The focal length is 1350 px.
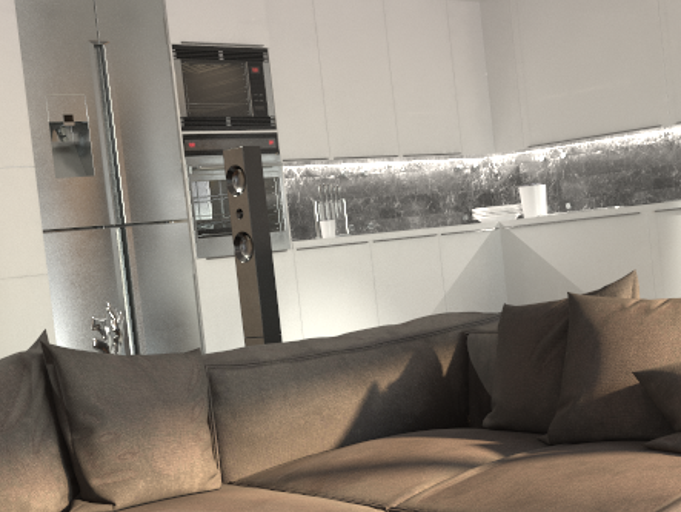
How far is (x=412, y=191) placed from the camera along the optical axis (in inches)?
360

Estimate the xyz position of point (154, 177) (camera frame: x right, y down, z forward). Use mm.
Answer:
(-938, -394, 6942)

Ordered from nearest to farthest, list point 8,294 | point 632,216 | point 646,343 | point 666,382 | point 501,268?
point 666,382 → point 646,343 → point 8,294 → point 632,216 → point 501,268

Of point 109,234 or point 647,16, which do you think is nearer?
point 109,234

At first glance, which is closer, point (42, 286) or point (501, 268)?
point (42, 286)

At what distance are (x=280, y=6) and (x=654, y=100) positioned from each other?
237 cm

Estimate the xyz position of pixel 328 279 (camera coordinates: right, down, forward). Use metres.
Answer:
(-0.07, 0.13, 7.73)

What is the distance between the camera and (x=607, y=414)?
2.96 metres

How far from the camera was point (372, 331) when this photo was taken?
3.78 m

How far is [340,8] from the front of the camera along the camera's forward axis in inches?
328

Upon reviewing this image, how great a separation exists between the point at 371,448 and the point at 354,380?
323 mm

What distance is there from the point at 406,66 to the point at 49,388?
5.98 m

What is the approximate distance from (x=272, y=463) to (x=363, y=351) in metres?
0.43

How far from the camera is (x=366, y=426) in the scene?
3.55 metres

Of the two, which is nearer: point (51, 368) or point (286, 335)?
point (51, 368)

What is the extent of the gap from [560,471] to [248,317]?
1.67 m

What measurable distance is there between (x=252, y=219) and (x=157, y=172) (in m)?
2.93

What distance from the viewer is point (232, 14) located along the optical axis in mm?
7385

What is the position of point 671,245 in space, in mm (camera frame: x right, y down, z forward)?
(1960, -63, 7933)

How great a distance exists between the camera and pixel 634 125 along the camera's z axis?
8.46m

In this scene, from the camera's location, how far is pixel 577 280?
8.44 meters

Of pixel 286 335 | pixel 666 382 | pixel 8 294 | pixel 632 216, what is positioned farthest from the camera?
pixel 632 216

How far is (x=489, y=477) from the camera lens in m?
2.77
